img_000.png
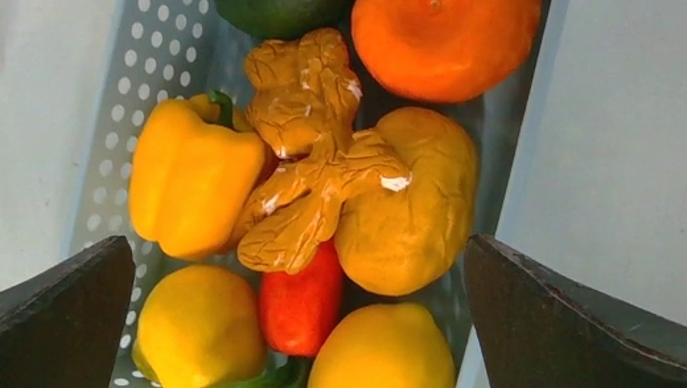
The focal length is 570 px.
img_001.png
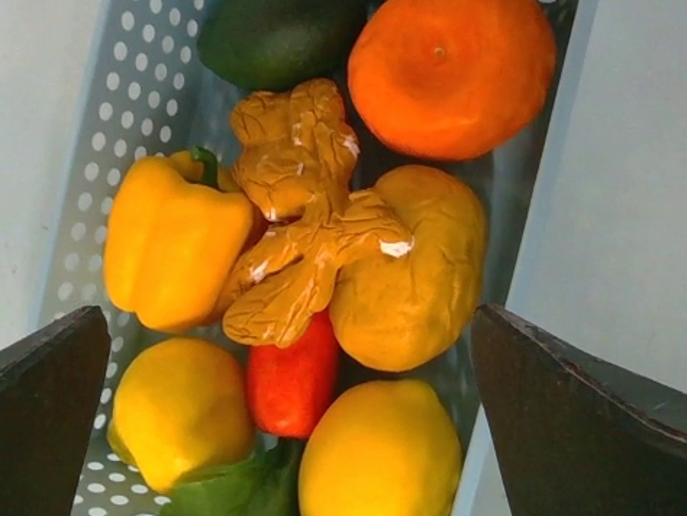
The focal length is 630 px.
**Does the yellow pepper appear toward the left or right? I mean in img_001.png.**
Left.

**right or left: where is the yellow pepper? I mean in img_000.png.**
Left.

